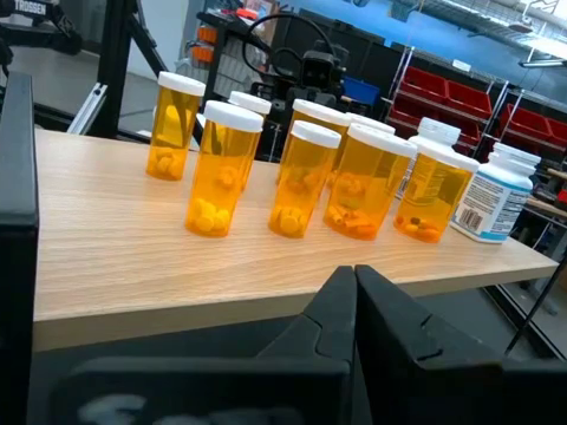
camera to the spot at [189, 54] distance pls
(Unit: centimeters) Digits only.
273.6
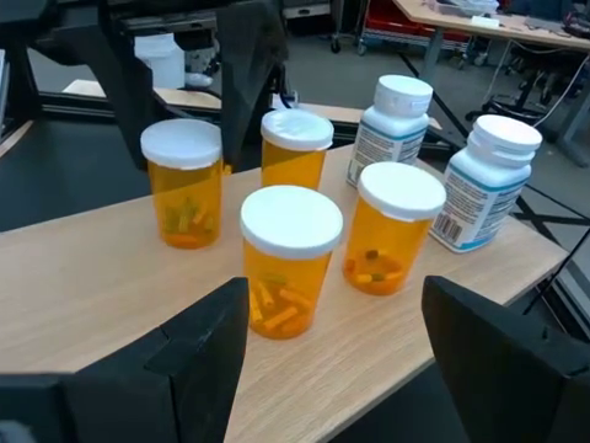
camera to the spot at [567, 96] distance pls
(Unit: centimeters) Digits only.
297.9
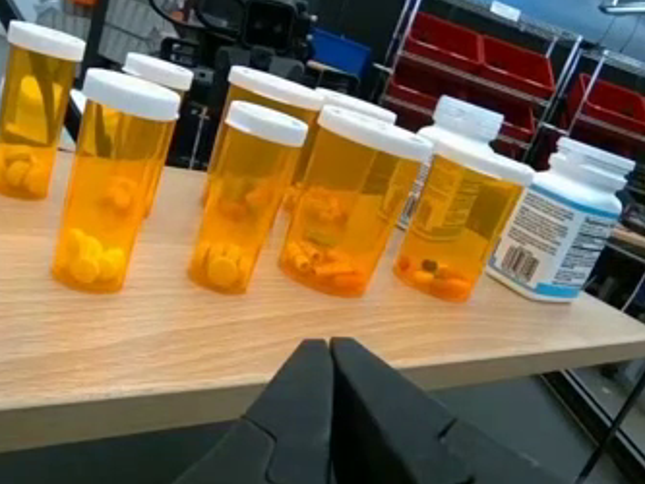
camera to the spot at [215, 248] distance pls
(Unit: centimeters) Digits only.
21.0
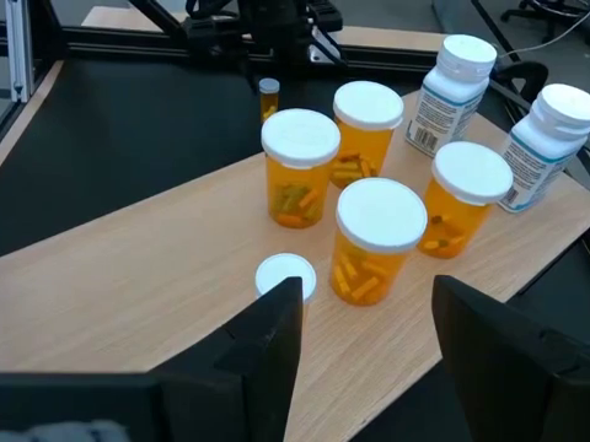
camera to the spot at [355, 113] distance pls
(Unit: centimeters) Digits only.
24.6
